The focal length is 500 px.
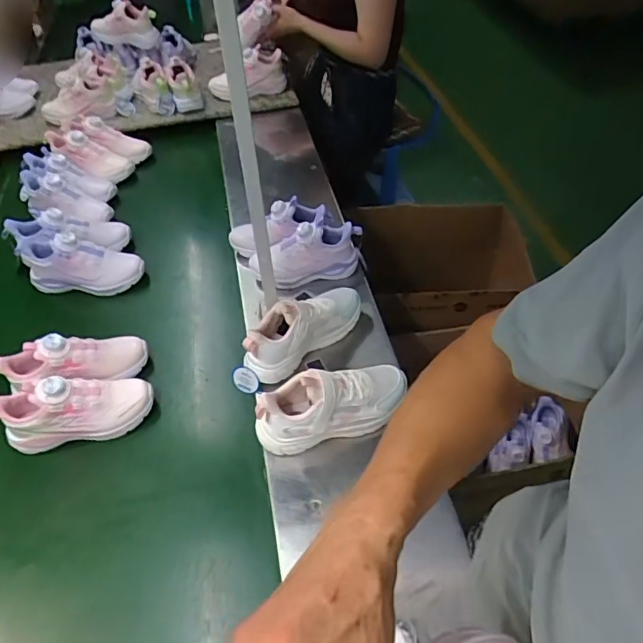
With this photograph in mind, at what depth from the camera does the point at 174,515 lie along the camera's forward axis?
712 millimetres

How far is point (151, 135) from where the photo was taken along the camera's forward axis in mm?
1416

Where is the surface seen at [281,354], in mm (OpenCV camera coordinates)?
(-64, 52, 791)

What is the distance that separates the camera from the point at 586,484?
33.5 centimetres

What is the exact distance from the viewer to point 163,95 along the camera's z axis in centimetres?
145.3

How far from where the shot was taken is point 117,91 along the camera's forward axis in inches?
59.19

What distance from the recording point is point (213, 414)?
0.829m

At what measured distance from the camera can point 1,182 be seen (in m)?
1.363

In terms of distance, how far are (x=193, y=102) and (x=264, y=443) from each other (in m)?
1.111

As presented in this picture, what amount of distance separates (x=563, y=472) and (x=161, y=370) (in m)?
0.811

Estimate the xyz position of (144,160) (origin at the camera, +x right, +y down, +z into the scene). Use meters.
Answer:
(-0.472, -0.430, 1.332)

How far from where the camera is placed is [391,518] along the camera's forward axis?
0.301 m

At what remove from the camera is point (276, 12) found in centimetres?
142.7

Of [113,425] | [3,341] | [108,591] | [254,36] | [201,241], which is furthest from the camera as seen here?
[254,36]

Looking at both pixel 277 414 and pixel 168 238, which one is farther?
pixel 168 238

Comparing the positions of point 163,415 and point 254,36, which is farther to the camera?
point 254,36

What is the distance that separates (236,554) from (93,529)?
21.2 cm

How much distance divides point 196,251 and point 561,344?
33.87 inches

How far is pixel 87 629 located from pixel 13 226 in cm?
78.3

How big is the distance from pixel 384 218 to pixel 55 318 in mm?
1007

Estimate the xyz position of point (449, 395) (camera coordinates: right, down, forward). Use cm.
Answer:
(9.4, 5.4, 36.6)

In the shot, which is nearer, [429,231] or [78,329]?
[78,329]

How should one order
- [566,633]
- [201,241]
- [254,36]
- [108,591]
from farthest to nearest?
1. [254,36]
2. [201,241]
3. [108,591]
4. [566,633]
